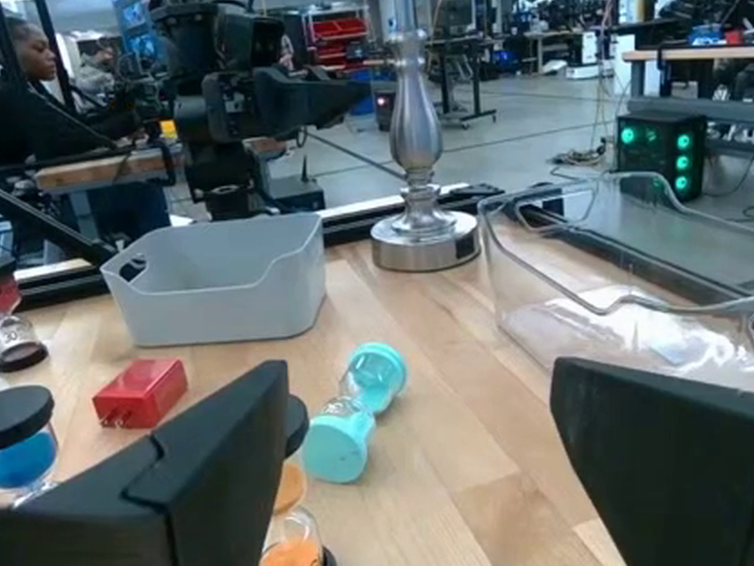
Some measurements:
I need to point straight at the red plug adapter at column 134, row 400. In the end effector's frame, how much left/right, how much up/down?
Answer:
Left 18.3 cm, down 17.0 cm.
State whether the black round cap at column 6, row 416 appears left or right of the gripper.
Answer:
Left.
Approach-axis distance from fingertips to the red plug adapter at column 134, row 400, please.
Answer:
27.4 cm.
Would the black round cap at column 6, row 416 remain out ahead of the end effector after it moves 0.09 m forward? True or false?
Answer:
True.
